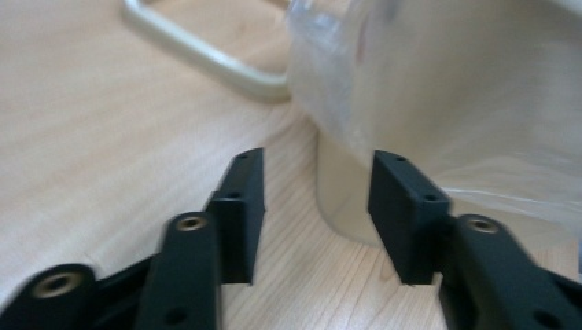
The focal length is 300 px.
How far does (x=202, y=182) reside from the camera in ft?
0.574

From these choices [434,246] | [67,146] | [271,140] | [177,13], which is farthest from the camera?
[177,13]

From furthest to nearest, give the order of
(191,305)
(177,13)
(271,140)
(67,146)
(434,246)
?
1. (177,13)
2. (271,140)
3. (67,146)
4. (434,246)
5. (191,305)

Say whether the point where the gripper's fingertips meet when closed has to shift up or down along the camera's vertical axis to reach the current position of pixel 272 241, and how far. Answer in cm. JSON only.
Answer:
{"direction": "down", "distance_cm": 3.5}

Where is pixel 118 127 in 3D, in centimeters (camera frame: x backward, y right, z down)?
(-17.9, -10.4, -2.3)

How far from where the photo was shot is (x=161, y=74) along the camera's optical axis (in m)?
0.214

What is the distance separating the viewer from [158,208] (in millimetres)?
158

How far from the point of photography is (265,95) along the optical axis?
0.757 ft

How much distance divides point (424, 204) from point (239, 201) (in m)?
0.046

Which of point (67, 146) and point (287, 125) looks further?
point (287, 125)

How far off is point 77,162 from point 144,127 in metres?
0.042

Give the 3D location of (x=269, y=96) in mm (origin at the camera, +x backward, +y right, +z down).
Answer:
(-232, -17, -53)

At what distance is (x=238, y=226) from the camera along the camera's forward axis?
0.250 feet

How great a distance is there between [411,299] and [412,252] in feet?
0.379

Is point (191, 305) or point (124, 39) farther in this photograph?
point (124, 39)

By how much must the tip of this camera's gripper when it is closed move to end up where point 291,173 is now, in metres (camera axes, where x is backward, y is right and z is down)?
(-0.085, -0.009, -0.002)

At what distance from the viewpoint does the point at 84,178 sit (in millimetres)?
155

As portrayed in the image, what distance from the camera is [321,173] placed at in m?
0.196

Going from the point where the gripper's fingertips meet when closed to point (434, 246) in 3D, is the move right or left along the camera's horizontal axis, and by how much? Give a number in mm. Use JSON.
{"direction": "right", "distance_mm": 28}

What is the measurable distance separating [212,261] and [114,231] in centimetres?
11.3

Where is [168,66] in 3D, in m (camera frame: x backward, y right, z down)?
(-0.221, -0.092, -0.074)

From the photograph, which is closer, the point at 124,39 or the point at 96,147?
the point at 96,147

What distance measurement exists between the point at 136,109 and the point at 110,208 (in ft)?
0.231

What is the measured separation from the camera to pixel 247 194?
3.11 inches

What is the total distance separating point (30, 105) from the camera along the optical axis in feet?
0.559

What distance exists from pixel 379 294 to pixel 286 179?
8.7cm

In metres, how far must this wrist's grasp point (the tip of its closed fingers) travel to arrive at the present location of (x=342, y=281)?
0.080
